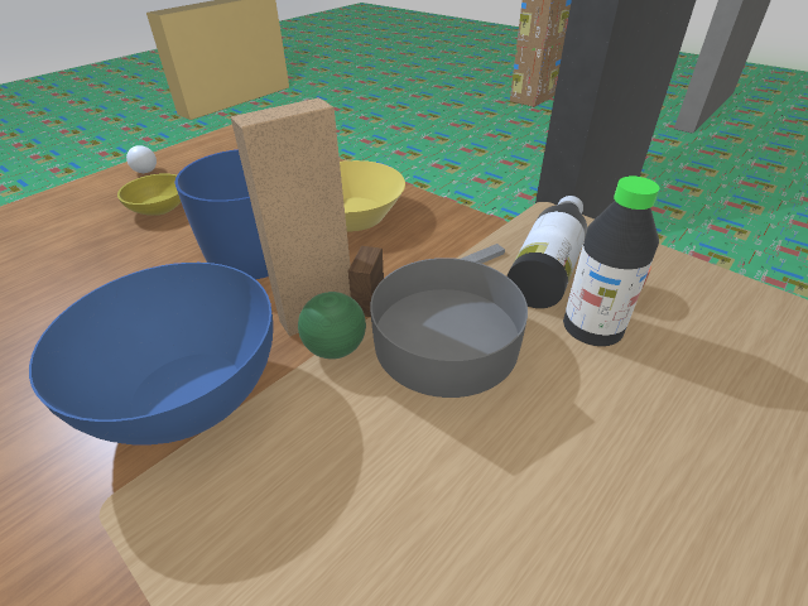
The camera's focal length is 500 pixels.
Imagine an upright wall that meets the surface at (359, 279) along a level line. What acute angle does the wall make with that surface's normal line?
90°
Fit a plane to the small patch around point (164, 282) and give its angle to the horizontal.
80°
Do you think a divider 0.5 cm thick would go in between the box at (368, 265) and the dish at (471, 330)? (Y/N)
Y
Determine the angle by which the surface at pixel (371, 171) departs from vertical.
31°
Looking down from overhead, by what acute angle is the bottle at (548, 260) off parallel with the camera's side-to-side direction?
64°
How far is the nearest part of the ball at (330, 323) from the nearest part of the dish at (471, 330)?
0.5 cm
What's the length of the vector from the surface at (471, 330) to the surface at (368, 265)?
11.5 cm
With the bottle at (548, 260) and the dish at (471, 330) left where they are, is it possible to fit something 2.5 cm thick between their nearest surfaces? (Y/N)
N
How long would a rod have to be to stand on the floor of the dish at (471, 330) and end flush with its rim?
3.8 cm
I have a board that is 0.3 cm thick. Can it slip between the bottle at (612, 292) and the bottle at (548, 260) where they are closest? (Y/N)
Y
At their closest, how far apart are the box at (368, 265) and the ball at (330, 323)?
1.9 cm
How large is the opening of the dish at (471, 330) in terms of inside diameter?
13.6 cm
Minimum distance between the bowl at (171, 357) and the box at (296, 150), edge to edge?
2.0 cm
